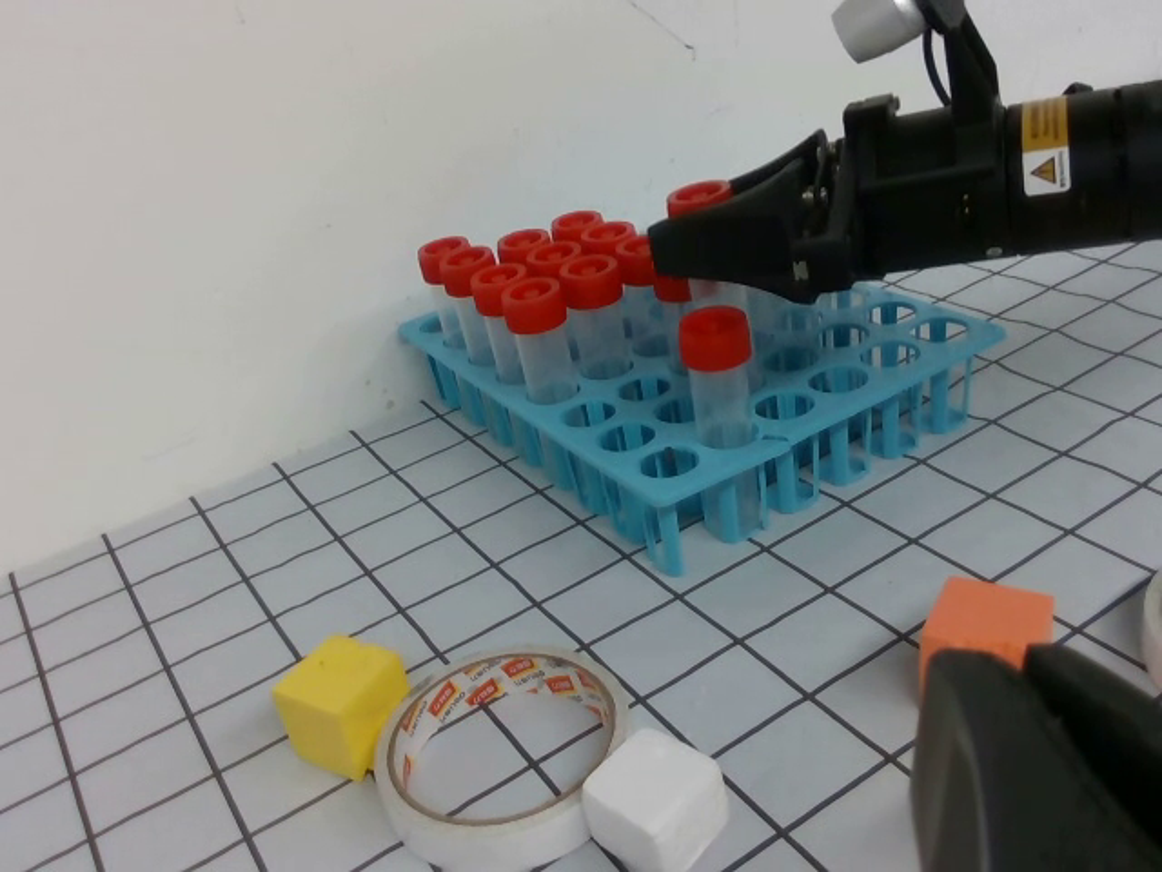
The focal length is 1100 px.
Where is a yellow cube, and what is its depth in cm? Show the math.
Location: (336, 700)
Edges: (306, 760), (364, 643)
Apparent size = √((364 - 306)² + (760 - 643)²) = 131 px
Physical size ≈ 4.9 cm
Depth = focal length · physical size / apparent size = 1100 · 4.9 / 131 = 41.1 cm
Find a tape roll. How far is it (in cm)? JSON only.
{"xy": [518, 843], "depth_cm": 35.6}
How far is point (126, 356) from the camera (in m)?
0.575
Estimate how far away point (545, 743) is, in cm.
40.8
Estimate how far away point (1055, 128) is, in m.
0.371
